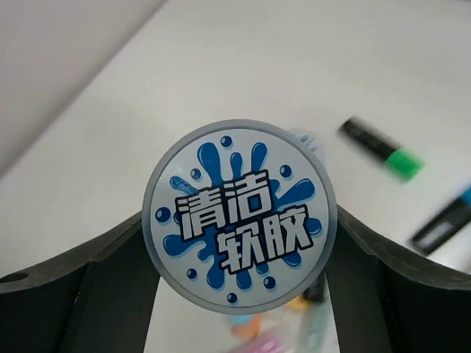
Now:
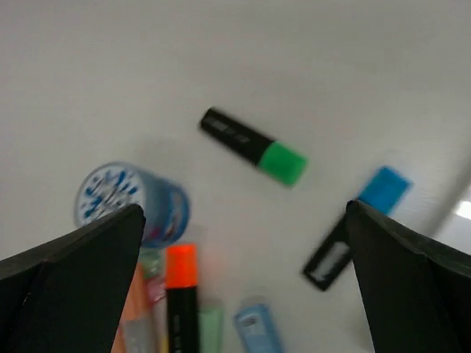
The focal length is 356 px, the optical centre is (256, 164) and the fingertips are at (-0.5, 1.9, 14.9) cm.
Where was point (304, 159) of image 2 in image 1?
[421, 163]
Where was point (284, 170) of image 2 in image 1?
[405, 168]
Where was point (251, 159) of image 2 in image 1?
[381, 156]
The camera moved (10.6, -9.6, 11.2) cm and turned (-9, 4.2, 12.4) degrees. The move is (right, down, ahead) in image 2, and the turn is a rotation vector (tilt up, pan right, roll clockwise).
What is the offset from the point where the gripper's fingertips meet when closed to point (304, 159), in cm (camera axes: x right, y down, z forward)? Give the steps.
In image 1: (421, 163)
Lens distortion: small
Corrected for the turn = (421, 163) rotated by (9, -4.2, -12.4) degrees = (383, 75)
Disparity in y = 75 − 159 = -84 px
Pixels from centre = 75 − 164 = -89 px
Depth = (focal length × move down − pixels from centre × move ahead) ÷ disparity = (356 × (-9.6) − (-89) × 11.2) ÷ (-84) = (-3417.6 − (-996.8)) ÷ (-84) = -2420.8 ÷ (-84) = 28.8 cm
Right of the camera = (x − centre x) × depth ÷ focal length = (304 − 256) × 28.8 ÷ 356 = 3.9 cm
Down from the camera = (y − centre y) × depth ÷ focal length = (159 − 164) × 28.8 ÷ 356 = -0.4 cm
From the fingertips = (right, down, depth) − fingertips = (3.9, -0.4, 28.8) − (-0.5, 1.9, 14.9) = (4.4, -2.3, 13.9) cm
Would the fingertips close on that exact spot? no
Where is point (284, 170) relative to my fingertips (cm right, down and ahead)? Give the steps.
In image 1: (405, 168)
Lens distortion: small
Corrected for the turn = (405, 168) rotated by (9, -4.2, -12.4) degrees = (369, 84)
Disparity in y = 84 − 170 = -86 px
Pixels from centre = 84 − 164 = -80 px
Depth = (focal length × move down − pixels from centre × move ahead) ÷ disparity = (356 × (-9.6) − (-80) × 11.2) ÷ (-86) = (-3417.6 − (-896)) ÷ (-86) = -2521.6 ÷ (-86) = 29.3 cm
Right of the camera = (x − centre x) × depth ÷ focal length = (284 − 256) × 29.3 ÷ 356 = 2.3 cm
Down from the camera = (y − centre y) × depth ÷ focal length = (170 − 164) × 29.3 ÷ 356 = 0.5 cm
From the fingertips = (right, down, depth) − fingertips = (2.3, 0.5, 29.3) − (-0.5, 1.9, 14.9) = (2.8, -1.4, 14.4) cm
Would the fingertips close on that exact spot? no
